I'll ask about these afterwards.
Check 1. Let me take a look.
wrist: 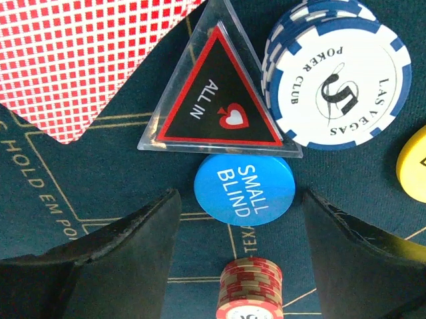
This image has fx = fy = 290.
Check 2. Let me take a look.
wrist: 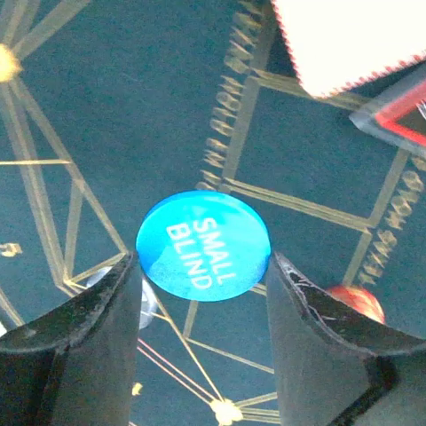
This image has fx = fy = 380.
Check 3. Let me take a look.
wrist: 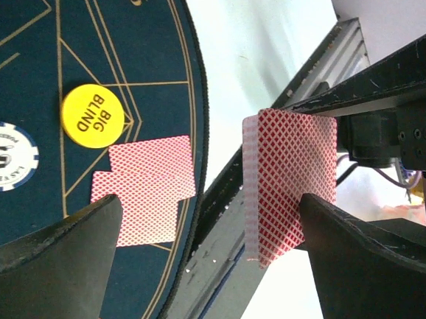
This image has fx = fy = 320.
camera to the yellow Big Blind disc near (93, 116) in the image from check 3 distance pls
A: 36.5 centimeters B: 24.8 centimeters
B: 24.8 centimeters
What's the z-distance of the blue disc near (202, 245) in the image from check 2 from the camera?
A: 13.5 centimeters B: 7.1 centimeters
A: 13.5 centimeters
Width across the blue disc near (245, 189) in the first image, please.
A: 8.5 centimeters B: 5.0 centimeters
B: 5.0 centimeters
